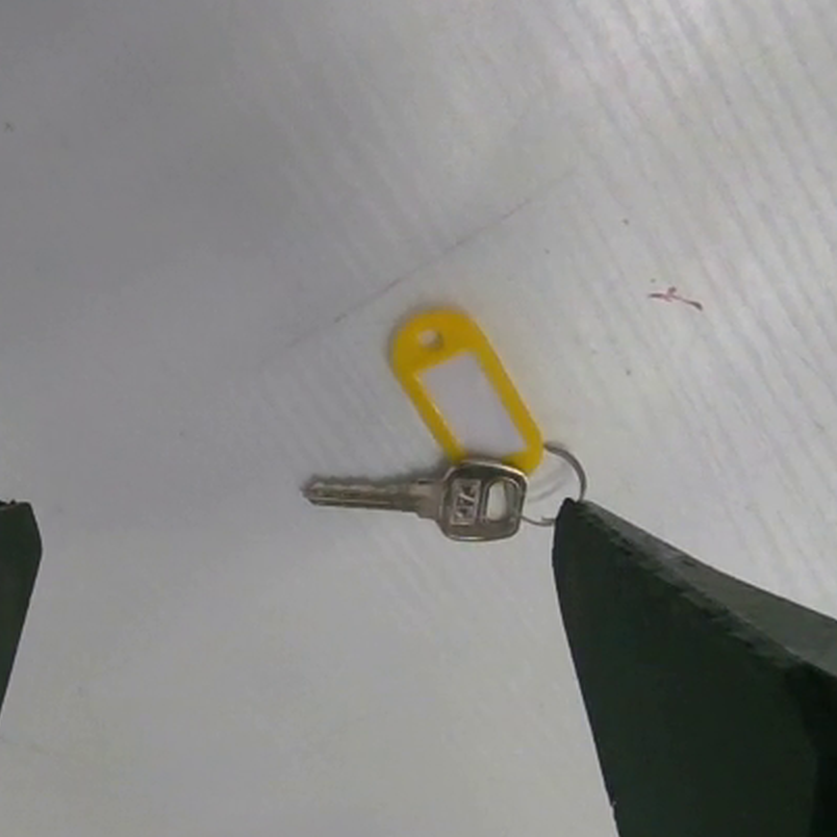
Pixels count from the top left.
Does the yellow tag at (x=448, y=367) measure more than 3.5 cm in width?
no
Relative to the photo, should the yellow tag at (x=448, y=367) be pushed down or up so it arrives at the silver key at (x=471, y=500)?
down
